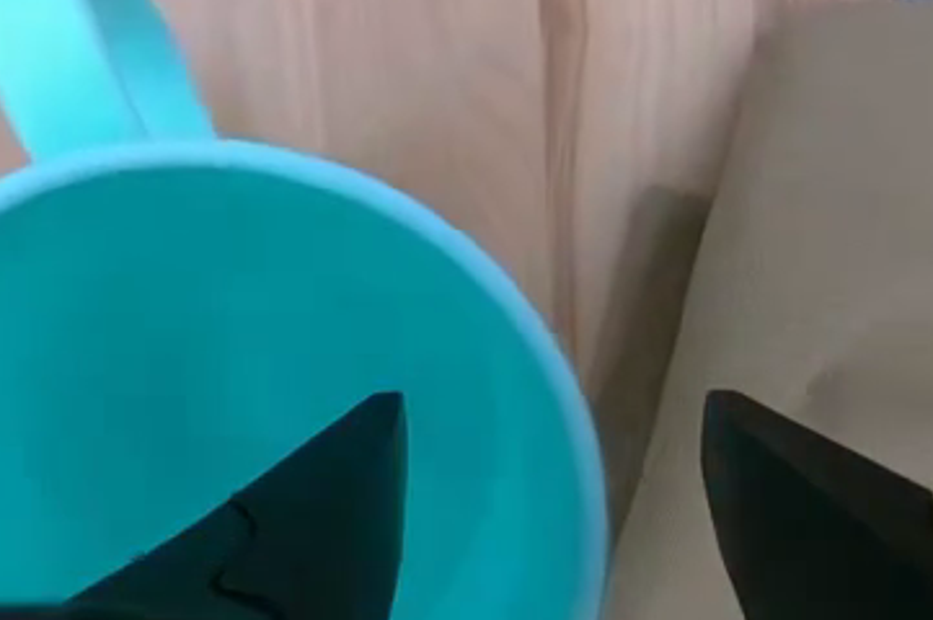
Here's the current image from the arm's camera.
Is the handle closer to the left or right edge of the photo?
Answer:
left
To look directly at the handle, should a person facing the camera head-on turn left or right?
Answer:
right
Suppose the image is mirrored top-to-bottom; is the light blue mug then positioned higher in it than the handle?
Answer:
yes
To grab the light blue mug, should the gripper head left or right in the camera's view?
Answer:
left
